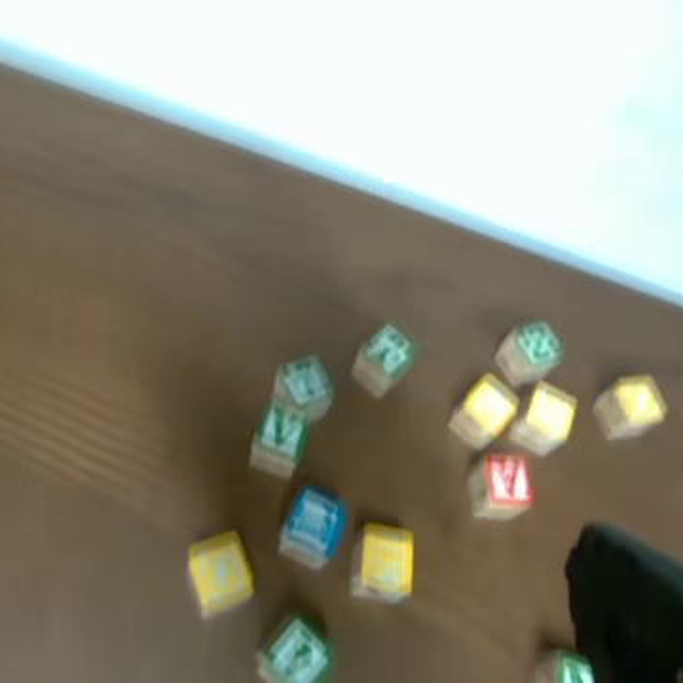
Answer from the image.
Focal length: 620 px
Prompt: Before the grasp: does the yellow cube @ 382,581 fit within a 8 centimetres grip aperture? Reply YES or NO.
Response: YES.

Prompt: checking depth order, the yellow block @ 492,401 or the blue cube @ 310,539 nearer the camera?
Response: blue cube

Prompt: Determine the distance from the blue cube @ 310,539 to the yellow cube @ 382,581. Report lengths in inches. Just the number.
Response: 1.9

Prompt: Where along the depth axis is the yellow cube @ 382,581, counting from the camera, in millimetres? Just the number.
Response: 359

